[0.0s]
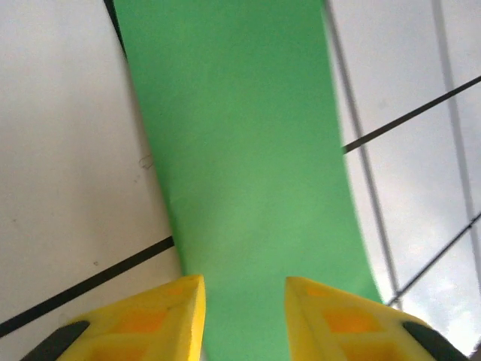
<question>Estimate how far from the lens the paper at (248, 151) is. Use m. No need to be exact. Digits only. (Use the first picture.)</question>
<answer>0.12</answer>
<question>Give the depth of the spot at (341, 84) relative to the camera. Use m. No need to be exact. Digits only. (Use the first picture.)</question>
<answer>0.15</answer>
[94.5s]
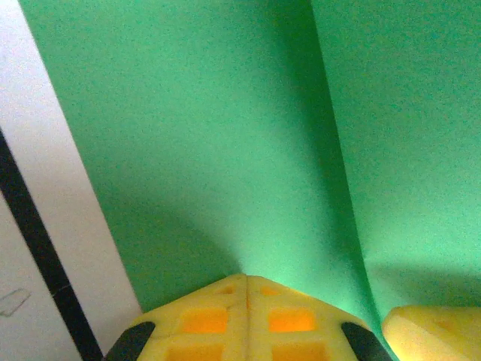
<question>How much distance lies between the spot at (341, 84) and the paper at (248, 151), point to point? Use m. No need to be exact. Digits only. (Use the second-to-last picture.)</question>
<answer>0.07</answer>
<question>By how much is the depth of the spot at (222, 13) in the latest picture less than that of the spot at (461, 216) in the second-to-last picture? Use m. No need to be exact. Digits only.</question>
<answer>0.14</answer>
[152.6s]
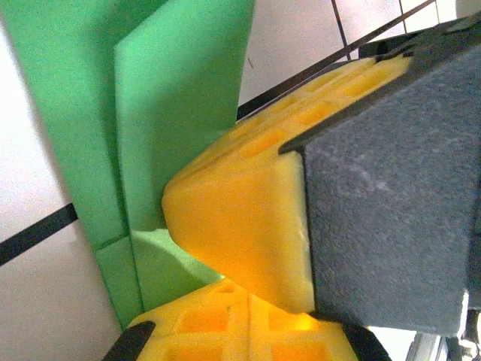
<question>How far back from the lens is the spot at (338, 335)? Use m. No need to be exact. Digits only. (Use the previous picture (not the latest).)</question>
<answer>0.06</answer>
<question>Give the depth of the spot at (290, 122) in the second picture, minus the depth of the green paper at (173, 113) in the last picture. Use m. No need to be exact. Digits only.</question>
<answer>0.02</answer>
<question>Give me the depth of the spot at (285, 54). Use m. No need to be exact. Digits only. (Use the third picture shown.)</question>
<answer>0.12</answer>
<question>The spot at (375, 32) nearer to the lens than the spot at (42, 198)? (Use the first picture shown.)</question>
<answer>No.</answer>
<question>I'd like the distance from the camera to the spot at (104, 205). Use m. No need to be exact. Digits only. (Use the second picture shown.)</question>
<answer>0.06</answer>
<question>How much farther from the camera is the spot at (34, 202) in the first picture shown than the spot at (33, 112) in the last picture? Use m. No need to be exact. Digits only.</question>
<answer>0.03</answer>
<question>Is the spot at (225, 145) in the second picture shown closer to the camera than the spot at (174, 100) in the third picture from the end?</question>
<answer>Yes.</answer>
